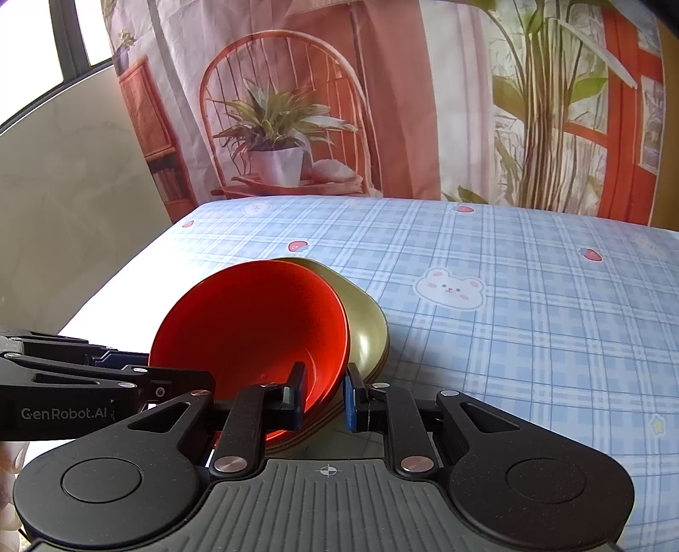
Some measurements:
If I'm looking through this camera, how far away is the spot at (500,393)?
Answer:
19.6cm or so.
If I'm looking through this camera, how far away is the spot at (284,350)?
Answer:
19.9cm or so.
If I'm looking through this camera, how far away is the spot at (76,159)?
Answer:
77.8cm or so.
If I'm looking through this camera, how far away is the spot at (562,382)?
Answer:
18.3cm or so.
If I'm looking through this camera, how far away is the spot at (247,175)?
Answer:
71.3cm or so.
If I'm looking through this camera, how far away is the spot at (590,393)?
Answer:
16.7cm or so.
